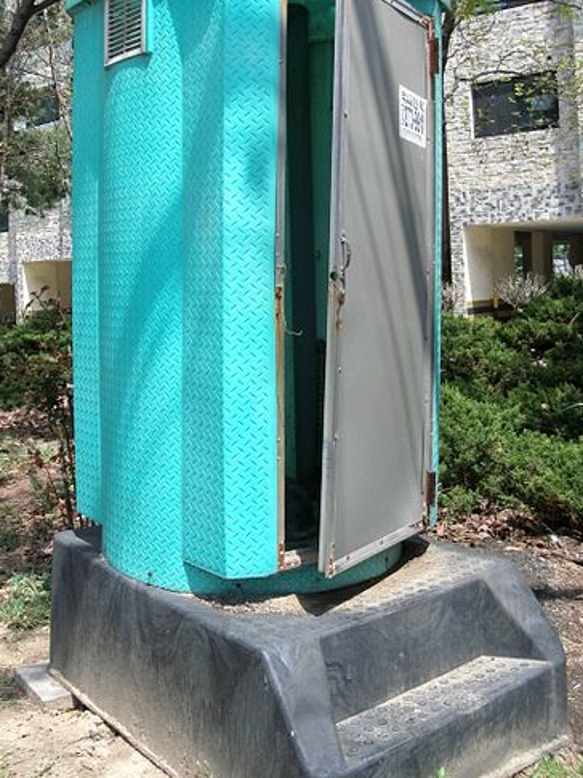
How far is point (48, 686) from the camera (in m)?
3.623
